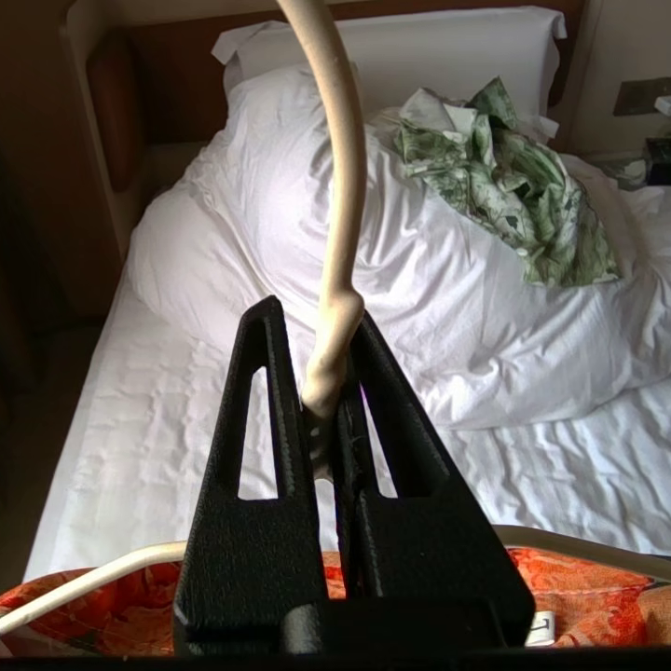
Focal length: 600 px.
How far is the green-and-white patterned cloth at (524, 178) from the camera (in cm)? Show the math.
True size ≈ 16.8 cm
Opposite edges: (472, 220), (556, 154)
Size in pixels = √((556 - 472)² + (220 - 154)²) = 107 px
Distance = focal length · true size / size in pixels = 600 · 16.8 / 107 = 94.2 cm
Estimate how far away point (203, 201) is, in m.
1.21
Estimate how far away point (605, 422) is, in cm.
93.8
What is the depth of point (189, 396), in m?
1.11
